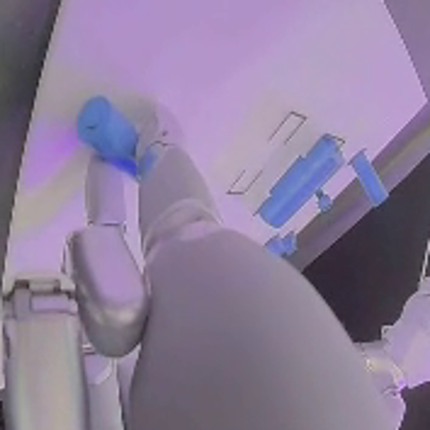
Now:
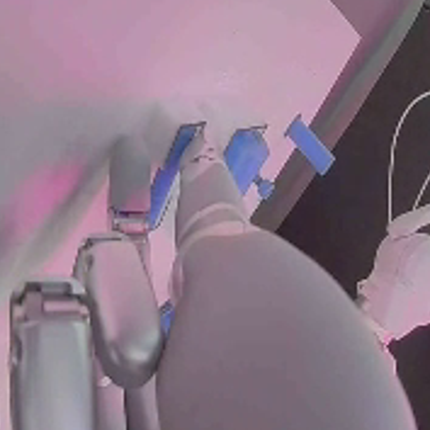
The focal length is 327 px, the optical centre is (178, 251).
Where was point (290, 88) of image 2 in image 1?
[363, 121]
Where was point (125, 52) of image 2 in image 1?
[273, 42]
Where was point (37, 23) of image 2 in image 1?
out of view
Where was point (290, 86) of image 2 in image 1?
[364, 119]
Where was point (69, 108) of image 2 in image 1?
[229, 65]
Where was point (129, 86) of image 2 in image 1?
[266, 68]
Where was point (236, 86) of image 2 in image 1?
[328, 101]
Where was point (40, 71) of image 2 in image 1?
[224, 30]
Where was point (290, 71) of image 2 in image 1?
[367, 106]
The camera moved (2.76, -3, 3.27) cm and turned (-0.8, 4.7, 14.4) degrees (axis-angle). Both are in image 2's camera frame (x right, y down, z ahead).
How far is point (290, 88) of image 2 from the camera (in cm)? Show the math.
In image 1: (363, 121)
Lens distortion: too large to triangulate
Depth ≈ 22.2 cm
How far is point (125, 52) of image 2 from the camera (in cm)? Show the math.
In image 1: (273, 42)
Lens distortion: too large to triangulate
Depth ≈ 9.5 cm
